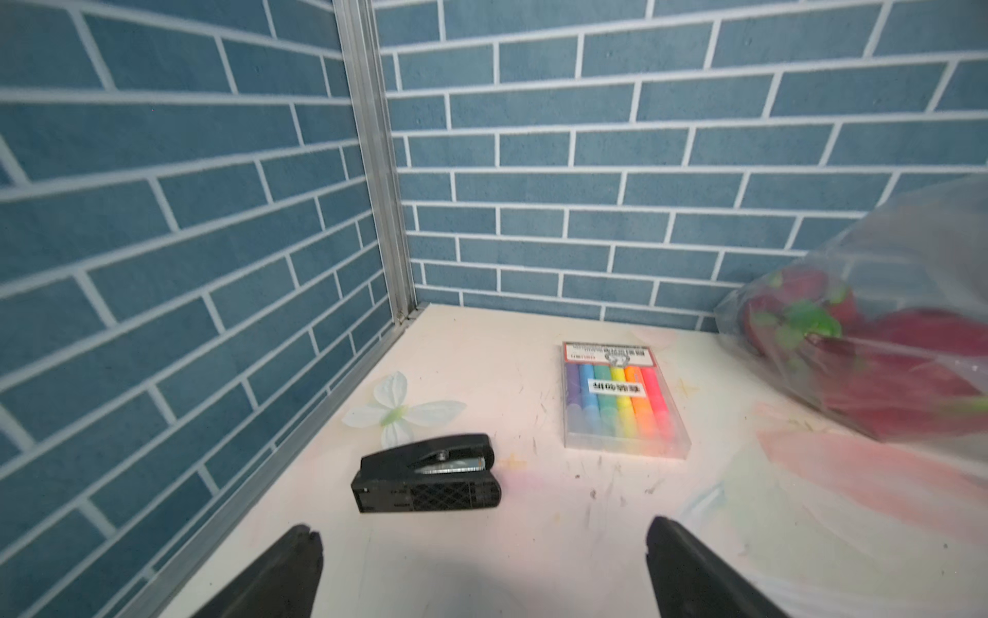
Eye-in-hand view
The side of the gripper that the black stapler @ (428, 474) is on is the left.
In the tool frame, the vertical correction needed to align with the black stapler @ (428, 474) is 4.2 in down.
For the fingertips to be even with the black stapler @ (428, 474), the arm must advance 4.4 in.
